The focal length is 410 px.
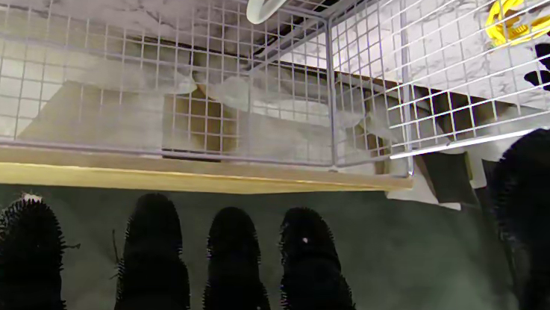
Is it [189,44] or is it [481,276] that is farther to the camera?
[481,276]

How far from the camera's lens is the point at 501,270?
1.224 metres

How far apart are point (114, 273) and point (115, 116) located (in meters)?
0.274

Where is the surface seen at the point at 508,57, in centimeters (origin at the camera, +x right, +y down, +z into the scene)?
(29.6, -12.6, 54.8)

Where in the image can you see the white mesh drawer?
(123, 44)

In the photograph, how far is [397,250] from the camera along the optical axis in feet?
3.248

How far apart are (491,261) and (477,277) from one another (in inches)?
3.49

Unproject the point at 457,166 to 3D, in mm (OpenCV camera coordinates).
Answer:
(518, 31, 1233)

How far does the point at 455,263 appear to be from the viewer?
110.6cm

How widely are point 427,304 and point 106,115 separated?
832mm

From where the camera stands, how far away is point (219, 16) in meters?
0.428

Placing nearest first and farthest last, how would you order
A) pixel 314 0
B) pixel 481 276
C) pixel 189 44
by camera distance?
pixel 314 0
pixel 189 44
pixel 481 276

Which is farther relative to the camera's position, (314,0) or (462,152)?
(462,152)

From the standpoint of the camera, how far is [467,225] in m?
1.180

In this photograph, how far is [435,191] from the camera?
3.715ft

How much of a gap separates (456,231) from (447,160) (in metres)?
0.196

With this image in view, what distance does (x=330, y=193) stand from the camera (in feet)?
3.012

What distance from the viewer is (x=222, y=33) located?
1.546 feet
